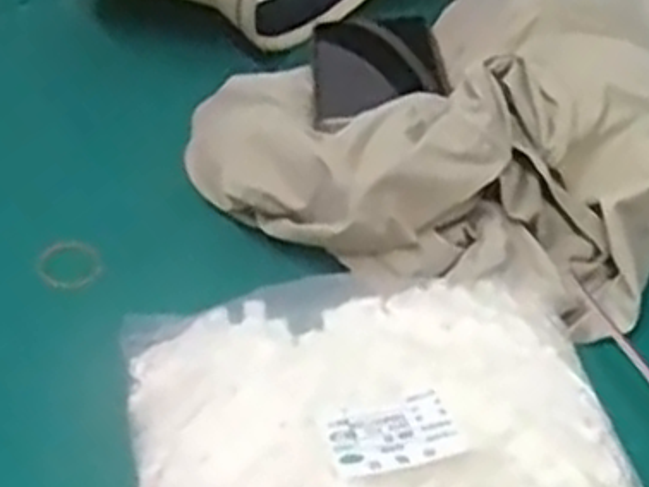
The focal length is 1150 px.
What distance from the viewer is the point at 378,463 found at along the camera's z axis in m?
0.422

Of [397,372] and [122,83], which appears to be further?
[122,83]

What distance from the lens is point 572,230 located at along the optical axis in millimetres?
575

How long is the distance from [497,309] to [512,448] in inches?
2.70

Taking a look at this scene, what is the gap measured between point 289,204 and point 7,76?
12.68 inches

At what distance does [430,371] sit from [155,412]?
0.113m

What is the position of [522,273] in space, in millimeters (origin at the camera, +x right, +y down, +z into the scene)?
(94, 14, 543)

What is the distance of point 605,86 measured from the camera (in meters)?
0.572

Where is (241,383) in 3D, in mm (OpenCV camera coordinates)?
(-33, 57, 475)

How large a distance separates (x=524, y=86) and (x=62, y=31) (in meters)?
0.372

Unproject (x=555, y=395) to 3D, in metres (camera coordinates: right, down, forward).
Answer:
(0.090, 0.059, 0.448)

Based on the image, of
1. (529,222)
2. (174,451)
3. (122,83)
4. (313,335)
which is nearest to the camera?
(174,451)

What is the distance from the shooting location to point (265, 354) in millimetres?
491

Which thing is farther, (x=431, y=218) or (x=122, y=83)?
(x=122, y=83)

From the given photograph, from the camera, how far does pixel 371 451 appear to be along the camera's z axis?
42.7 centimetres

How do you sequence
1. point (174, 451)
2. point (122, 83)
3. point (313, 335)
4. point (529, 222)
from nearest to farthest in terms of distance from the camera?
point (174, 451)
point (313, 335)
point (529, 222)
point (122, 83)

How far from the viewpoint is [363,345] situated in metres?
0.494

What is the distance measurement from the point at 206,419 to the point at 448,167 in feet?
0.522

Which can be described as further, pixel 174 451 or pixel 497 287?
pixel 497 287

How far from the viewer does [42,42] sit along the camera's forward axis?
0.794 meters

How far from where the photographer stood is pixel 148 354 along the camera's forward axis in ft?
1.647

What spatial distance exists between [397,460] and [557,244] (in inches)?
7.23

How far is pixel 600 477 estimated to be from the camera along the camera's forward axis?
0.430 meters
